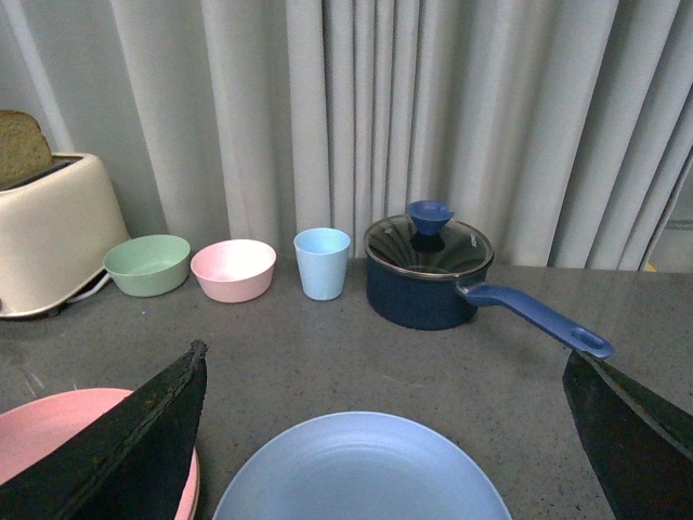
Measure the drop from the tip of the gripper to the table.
27.6 cm

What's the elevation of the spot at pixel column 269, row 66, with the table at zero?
29.0 cm

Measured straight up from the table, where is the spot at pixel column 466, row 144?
19.0 cm

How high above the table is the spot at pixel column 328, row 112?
23.4 cm

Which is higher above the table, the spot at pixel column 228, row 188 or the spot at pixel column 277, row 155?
the spot at pixel column 277, row 155

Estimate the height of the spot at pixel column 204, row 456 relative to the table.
0.0 cm

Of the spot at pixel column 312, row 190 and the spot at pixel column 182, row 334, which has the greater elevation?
the spot at pixel column 312, row 190

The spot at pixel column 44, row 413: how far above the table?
3.0 cm

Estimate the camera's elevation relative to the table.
34.5 cm

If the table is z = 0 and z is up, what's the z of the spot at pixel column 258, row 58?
30.1 cm

